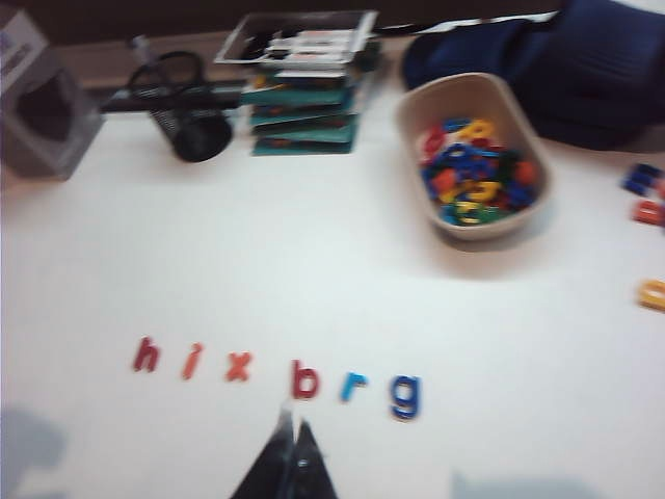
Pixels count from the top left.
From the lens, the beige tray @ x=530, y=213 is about 0.388 meters away.
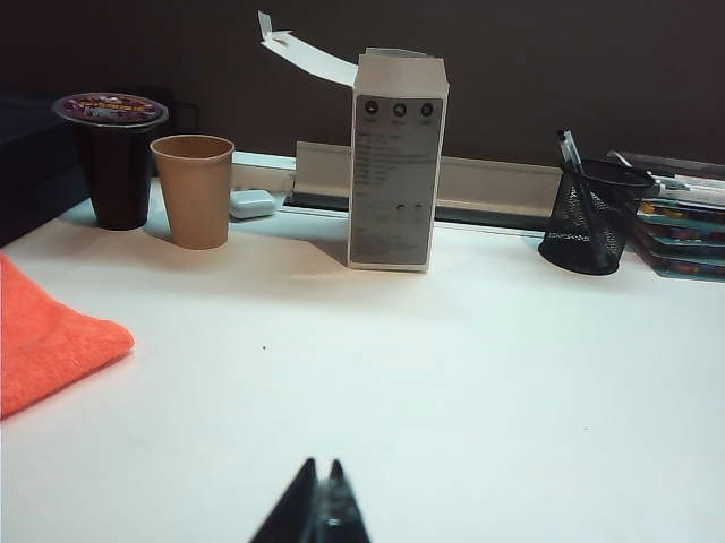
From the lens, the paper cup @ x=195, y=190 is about 0.466 meters away.
